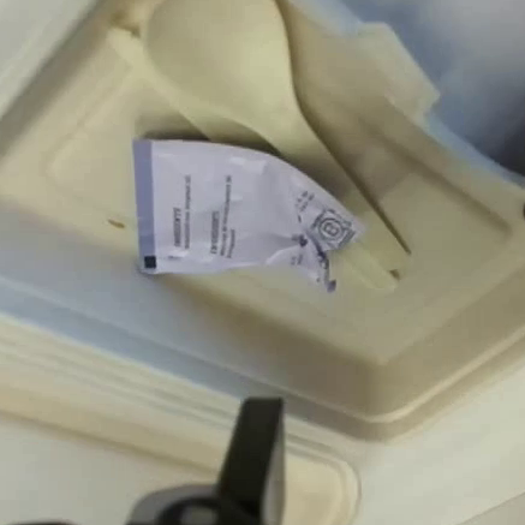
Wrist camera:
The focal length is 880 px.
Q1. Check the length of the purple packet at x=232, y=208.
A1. Approximately 7.3 cm.

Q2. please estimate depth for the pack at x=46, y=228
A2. Approximately 27.8 cm.

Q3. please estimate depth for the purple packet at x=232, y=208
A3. Approximately 27.5 cm.

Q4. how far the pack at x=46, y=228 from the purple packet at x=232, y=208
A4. Approximately 5.9 cm.

